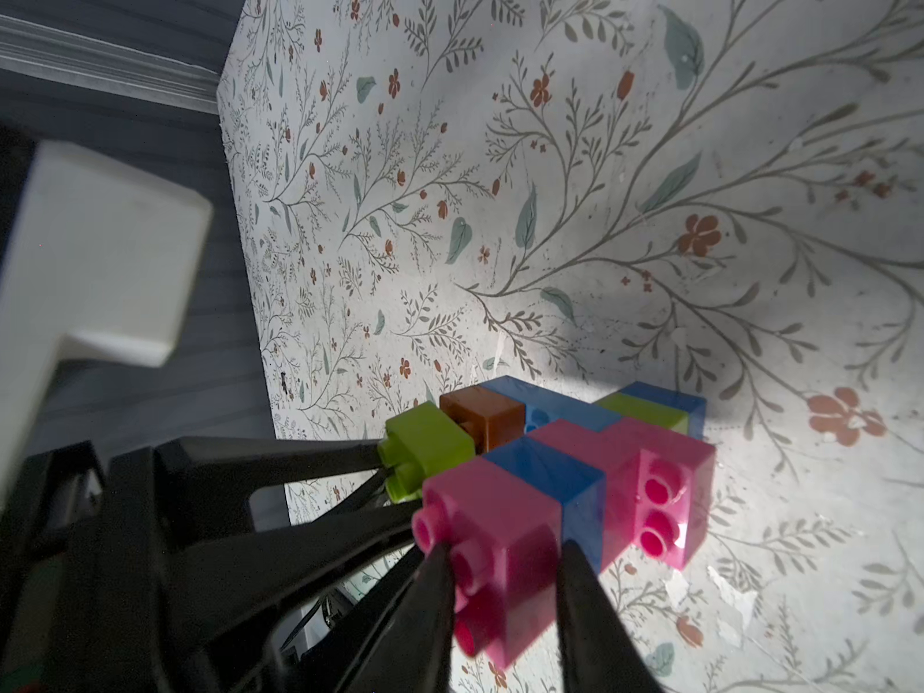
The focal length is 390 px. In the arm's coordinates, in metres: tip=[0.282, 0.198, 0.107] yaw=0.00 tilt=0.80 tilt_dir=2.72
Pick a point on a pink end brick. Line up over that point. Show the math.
Pink end brick: at (500, 529)
Going straight down, the gripper lands at: (514, 560)
Gap right in the image ≈ 0.003 m
Gap up in the image ≈ 0.014 m
Image right, in the arm's axes = (cos(yaw), sin(yaw)) = (cos(0.00), sin(0.00)) = (1.000, 0.000)
Image up, in the arm's axes = (-sin(yaw), cos(yaw)) = (0.000, 1.000)
Move = gap right × image right + gap up × image up = 0.003 × (1.000, 0.000) + 0.014 × (0.000, 1.000) = (0.003, 0.014) m
Target = tip + move = (0.282, 0.198) + (0.003, 0.014) = (0.285, 0.212) m
Distance to move = √(0.003² + 0.014²) = 0.014 m
Lined up to begin with (within 0.02 m)? 0.014 < 0.02, so yes
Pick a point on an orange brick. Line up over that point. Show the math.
Orange brick: at (485, 413)
Going straight down, the gripper lands at: (514, 560)
Gap right in the image ≈ -0.047 m
Gap up in the image ≈ 0.015 m
Image right, in the arm's axes = (cos(yaw), sin(yaw)) = (cos(0.00), sin(0.00)) = (1.000, 0.000)
Image up, in the arm's axes = (-sin(yaw), cos(yaw)) = (0.000, 1.000)
Move = gap right × image right + gap up × image up = -0.047 × (1.000, 0.000) + 0.015 × (0.000, 1.000) = (-0.047, 0.015) m
Target = tip + move = (0.282, 0.198) + (-0.047, 0.015) = (0.235, 0.213) m
Distance to move = √((-0.047)² + 0.015²) = 0.049 m
Lined up to begin with (within 0.02 m)? 0.049 ≥ 0.02, so no
